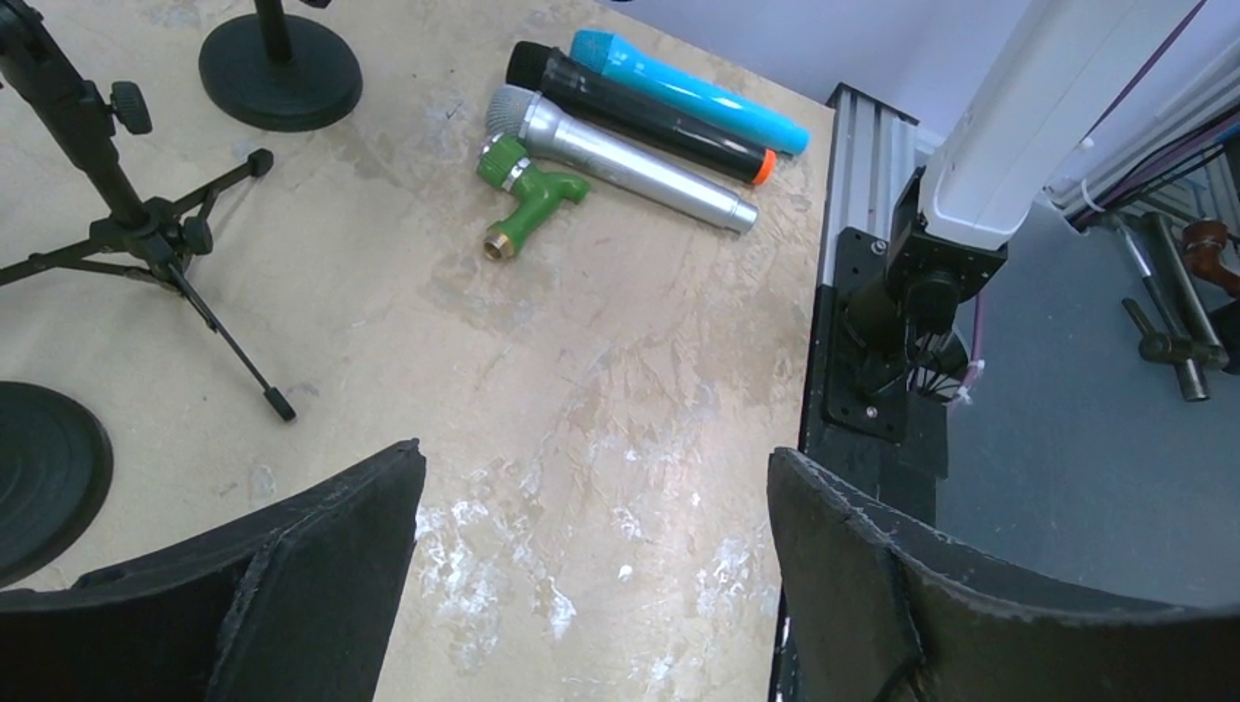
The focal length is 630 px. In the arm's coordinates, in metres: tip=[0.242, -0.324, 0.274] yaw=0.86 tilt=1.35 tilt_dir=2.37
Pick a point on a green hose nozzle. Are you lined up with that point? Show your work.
Green hose nozzle: pixel (540, 189)
Where the gripper would land if lowered straight down: (503, 603)
Gap right in the image ≈ -0.003 m
Gap up in the image ≈ 0.292 m
Image right, in the arm's axes = (cos(yaw), sin(yaw)) = (cos(0.86), sin(0.86)) = (0.652, 0.758)
Image up, in the arm's axes = (-sin(yaw), cos(yaw)) = (-0.758, 0.652)
Move = gap right × image right + gap up × image up = -0.003 × (0.652, 0.758) + 0.292 × (-0.758, 0.652) = (-0.223, 0.188) m
Target = tip + move = (0.242, -0.324) + (-0.223, 0.188) = (0.019, -0.136) m
Distance to move = √((-0.223)² + 0.188²) = 0.292 m
Lined up (within 0.02 m)? 0.292 ≥ 0.02, so no
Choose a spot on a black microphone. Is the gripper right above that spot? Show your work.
Black microphone: pixel (600, 101)
Where the gripper would land if lowered straight down: (503, 603)
Gap right in the image ≈ 0.040 m
Gap up in the image ≈ 0.392 m
Image right, in the arm's axes = (cos(yaw), sin(yaw)) = (cos(0.86), sin(0.86)) = (0.652, 0.758)
Image up, in the arm's axes = (-sin(yaw), cos(yaw)) = (-0.758, 0.652)
Move = gap right × image right + gap up × image up = 0.040 × (0.652, 0.758) + 0.392 × (-0.758, 0.652) = (-0.271, 0.286) m
Target = tip + move = (0.242, -0.324) + (-0.271, 0.286) = (-0.029, -0.038) m
Distance to move = √((-0.271)² + 0.286²) = 0.394 m
Lined up (within 0.02 m)? 0.394 ≥ 0.02, so no
